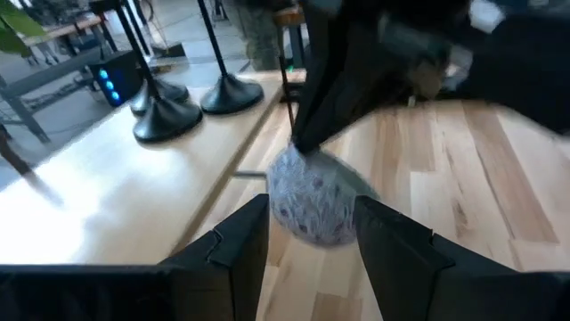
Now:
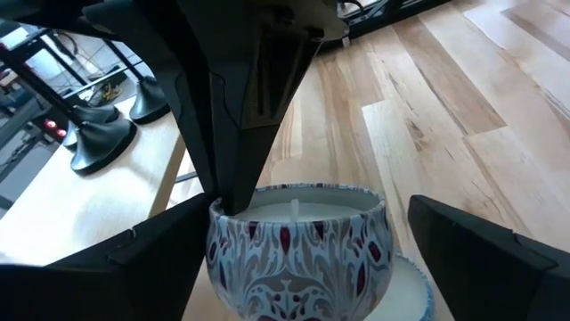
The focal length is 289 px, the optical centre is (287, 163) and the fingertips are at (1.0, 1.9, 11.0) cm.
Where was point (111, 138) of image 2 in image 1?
[179, 119]
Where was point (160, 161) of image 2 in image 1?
[219, 158]
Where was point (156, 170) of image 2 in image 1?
[213, 165]
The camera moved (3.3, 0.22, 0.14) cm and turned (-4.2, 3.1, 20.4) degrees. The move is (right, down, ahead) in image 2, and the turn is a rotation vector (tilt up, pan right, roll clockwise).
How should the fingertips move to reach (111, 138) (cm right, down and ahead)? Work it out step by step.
In image 1: (179, 119)
Lens distortion: small
With the camera's turn undone = (179, 119) rotated by (4.2, -3.1, -20.4) degrees = (147, 141)
Parallax in x = 147 - 111 = 36 px
Pixels from centre = 147 - 287 = -140 px
Depth = (focal length * move right - pixels from centre * move ahead) / parallax = (289 * 3.3 - (-140) * 0.14) / 36 = (953.7 - (-19.6)) / 36 = 973.3 / 36 = 27.0 cm
Right of the camera = (x - centre x) * depth / focal length = (111 - 287) * 27.0 / 289 = -16.4 cm
Down from the camera = (y - centre y) * depth / focal length = (138 - 163) * 27.0 / 289 = -2.3 cm
From the fingertips = (right, down, depth) - fingertips = (-16.4, -2.3, 27.0) - (1.0, 1.9, 11.0) = (-17.4, -4.2, 16.0) cm
Between the fingers? no
